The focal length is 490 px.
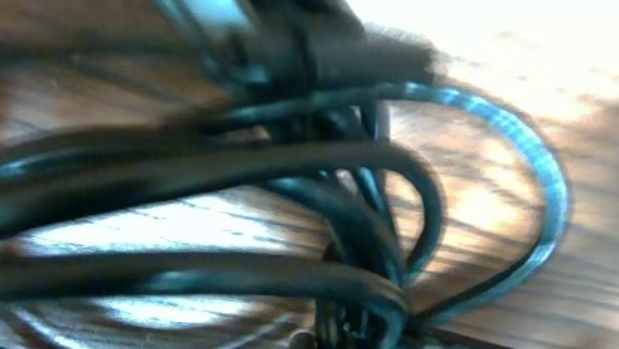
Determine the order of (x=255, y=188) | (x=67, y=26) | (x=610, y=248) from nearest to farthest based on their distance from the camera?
(x=67, y=26)
(x=255, y=188)
(x=610, y=248)

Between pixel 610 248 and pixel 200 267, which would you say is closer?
pixel 200 267

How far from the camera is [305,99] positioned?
9.3 centimetres

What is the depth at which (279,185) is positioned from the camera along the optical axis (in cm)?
9.7

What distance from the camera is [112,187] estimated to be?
0.088m

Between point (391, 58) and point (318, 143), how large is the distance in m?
0.023

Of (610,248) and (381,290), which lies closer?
(381,290)

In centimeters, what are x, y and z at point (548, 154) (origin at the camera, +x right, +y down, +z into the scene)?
(6.0, -0.5, 11.8)

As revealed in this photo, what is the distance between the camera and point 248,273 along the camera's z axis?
0.330 feet

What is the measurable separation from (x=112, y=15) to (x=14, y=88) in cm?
2.1

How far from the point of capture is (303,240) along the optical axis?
0.112m

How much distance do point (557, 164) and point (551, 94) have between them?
0.020 meters

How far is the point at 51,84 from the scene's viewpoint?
3.38 inches

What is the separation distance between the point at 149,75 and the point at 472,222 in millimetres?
84

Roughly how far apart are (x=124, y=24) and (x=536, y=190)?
0.103m

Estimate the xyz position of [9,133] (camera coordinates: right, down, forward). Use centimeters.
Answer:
(-5.2, -0.7, 8.8)

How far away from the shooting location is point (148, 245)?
0.103 metres

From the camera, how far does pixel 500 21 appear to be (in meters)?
0.100

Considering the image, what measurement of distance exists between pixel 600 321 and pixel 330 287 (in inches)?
4.36

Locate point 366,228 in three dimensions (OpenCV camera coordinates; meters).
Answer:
(0.012, 0.012, 0.104)

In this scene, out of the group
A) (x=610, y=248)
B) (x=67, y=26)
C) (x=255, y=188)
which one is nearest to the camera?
(x=67, y=26)

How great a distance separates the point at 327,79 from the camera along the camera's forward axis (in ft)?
0.304
